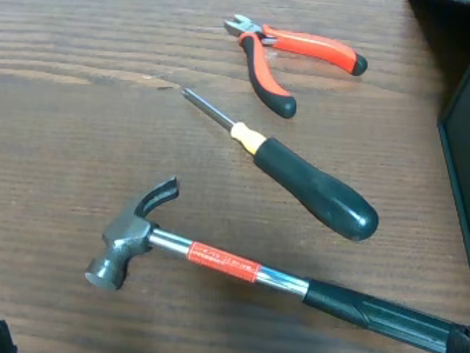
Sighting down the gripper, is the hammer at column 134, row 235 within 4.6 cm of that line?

no

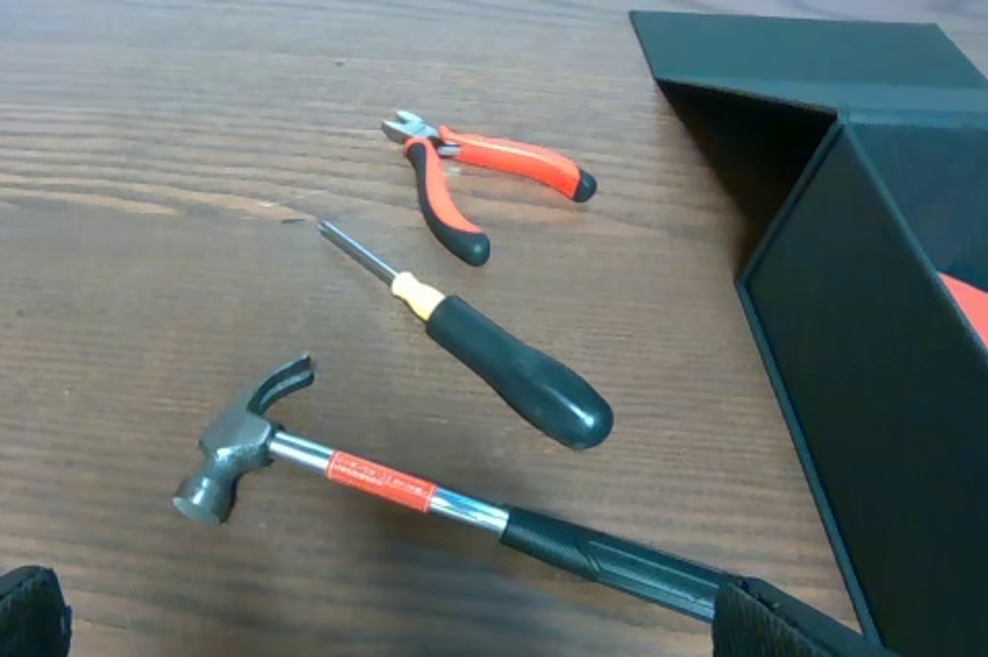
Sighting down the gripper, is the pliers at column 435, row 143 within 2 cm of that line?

no

